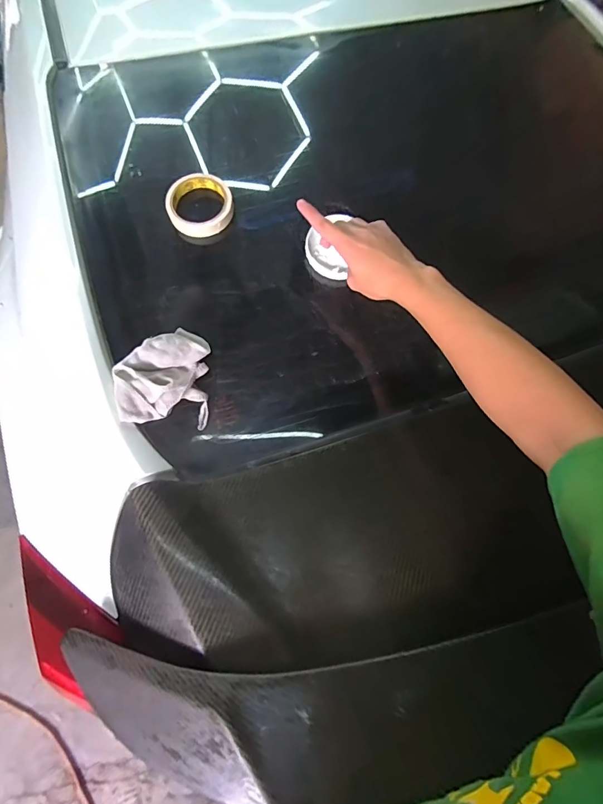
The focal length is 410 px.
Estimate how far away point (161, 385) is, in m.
0.52
